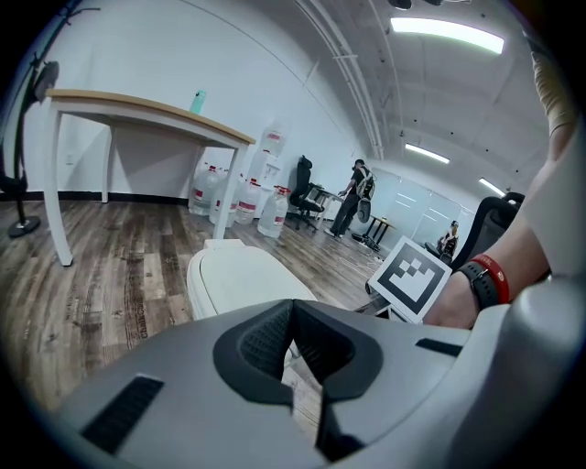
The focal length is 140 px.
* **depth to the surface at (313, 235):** 254 cm.
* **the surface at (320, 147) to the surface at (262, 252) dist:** 320 cm.
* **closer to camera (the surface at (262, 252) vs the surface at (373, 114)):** The surface at (262, 252).
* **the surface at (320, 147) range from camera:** 284 cm.
